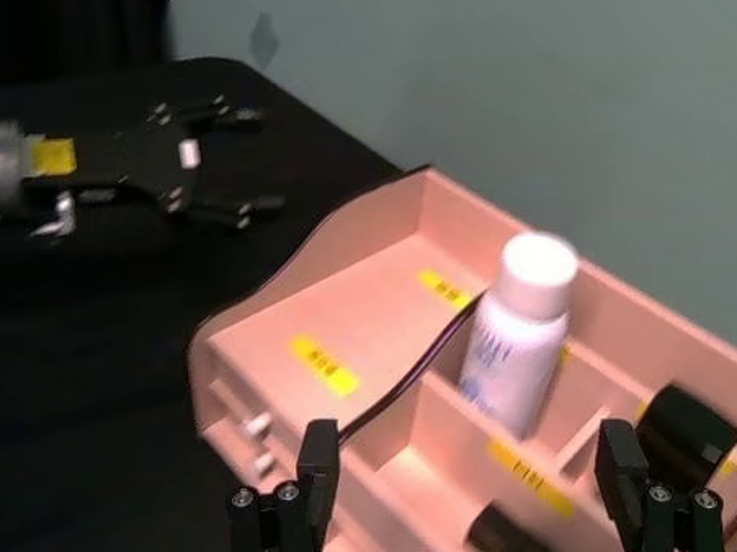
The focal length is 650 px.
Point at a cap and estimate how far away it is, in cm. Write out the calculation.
Location: (538, 262)
Edge pixels: (525, 317), (546, 233)
Size in the image = sqrt((546 - 525)^2 + (317 - 233)^2) = 87 px
Real size: about 4.1 cm
Distance = focal length * real size / size in the image = 650 * 4.1 / 87 = 30.6 cm
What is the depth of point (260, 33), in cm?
84.7
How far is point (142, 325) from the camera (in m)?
0.469
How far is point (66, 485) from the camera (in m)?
0.362
